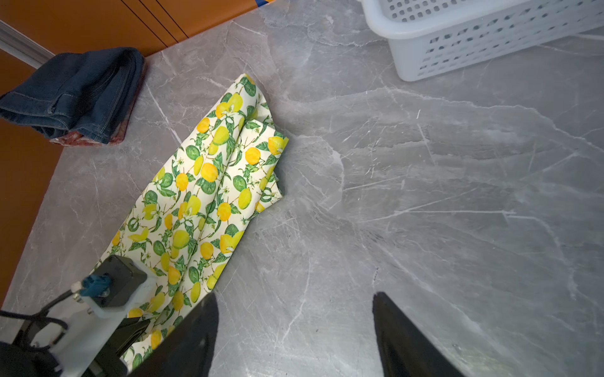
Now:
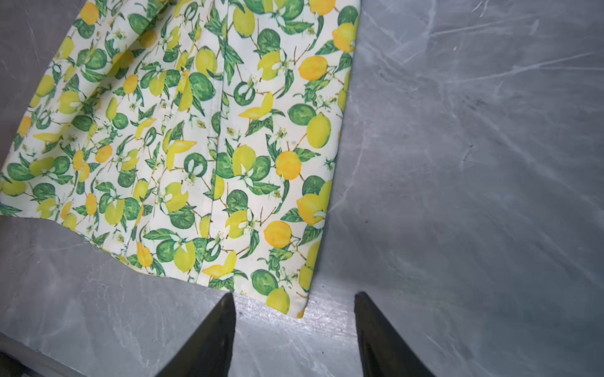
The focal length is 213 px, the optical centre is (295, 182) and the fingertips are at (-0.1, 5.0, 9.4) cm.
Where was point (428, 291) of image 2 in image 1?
out of view
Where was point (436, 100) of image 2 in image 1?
[351, 235]
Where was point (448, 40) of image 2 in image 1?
[354, 193]
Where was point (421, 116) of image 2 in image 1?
[343, 247]
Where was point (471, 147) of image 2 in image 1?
[377, 269]
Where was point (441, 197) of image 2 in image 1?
[363, 309]
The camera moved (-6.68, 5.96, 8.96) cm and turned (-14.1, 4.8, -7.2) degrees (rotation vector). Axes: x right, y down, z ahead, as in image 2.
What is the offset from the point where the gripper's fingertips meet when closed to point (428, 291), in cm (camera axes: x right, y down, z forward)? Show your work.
In image 1: out of view, so can't triangulate
Estimated depth ≈ 14.7 cm
Right of the camera ≈ 9.3 cm
Down from the camera ≈ 7.1 cm
From the fingertips = (right, down, depth) - fingertips = (9.3, 7.1, 14.7) - (-0.1, 5.0, 9.4) = (9.4, 2.1, 5.3) cm
Would the fingertips close on that exact spot? no
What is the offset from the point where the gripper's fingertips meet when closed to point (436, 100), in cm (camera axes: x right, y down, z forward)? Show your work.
In image 1: (351, 235)
Lens distortion: small
With the camera's turn undone = (351, 235) rotated by (14.1, -4.8, 7.2) degrees = (327, 186)
Shift in x = 327 - 436 = -109 px
Pixels from centre = 327 - 295 = 32 px
Depth = (focal length * move right - pixels from centre * move ahead) / shift = (213 * (-6.68) - 32 * 8.96) / (-109) = (-1422.84 - 286.72) / (-109) = -1709.56 / (-109) = 15.7 cm
Right of the camera ≈ 10.5 cm
Down from the camera ≈ -5.7 cm
From the fingertips = (right, down, depth) - fingertips = (10.5, -5.7, 15.7) - (-0.1, 5.0, 9.4) = (10.6, -10.7, 6.3) cm
Would the fingertips close on that exact spot? no
